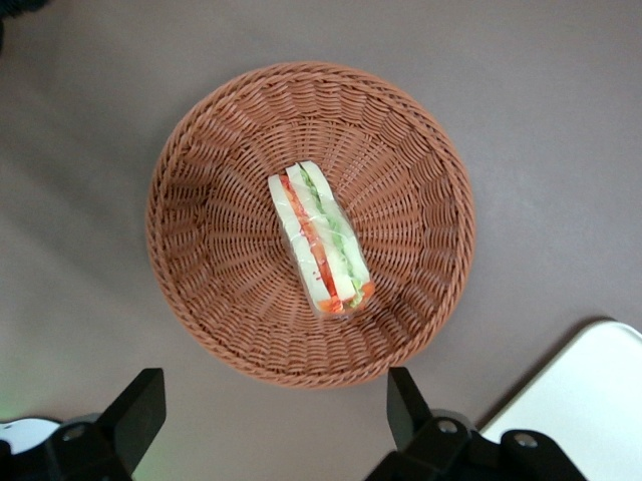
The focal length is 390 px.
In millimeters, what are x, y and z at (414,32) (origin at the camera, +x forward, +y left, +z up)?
(350, -82, 193)

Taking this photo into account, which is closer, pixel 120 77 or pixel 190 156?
pixel 190 156

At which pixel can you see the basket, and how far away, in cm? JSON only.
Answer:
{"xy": [202, 190], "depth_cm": 38.0}

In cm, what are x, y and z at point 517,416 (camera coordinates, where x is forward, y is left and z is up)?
(42.2, -21.1, -18.6)

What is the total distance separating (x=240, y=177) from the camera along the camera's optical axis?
37.9 cm

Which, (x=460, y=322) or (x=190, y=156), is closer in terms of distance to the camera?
(x=190, y=156)

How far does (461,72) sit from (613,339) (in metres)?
0.307

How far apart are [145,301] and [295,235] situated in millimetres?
227

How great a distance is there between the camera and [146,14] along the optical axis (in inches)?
14.36

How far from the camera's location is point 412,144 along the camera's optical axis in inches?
13.30

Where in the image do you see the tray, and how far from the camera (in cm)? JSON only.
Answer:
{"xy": [588, 402], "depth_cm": 41.2}

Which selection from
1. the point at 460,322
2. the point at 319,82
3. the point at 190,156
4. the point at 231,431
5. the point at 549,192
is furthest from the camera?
the point at 231,431

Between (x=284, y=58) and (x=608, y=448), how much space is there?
53.0 cm

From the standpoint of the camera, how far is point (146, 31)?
0.368 metres

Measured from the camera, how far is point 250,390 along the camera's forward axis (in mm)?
447

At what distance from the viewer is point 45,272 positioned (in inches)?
17.09

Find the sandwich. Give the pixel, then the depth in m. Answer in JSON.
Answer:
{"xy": [319, 238], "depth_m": 0.296}

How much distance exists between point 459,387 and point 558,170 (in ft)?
0.804

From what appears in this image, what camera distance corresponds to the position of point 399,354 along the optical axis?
1.176ft

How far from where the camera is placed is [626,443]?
0.420m
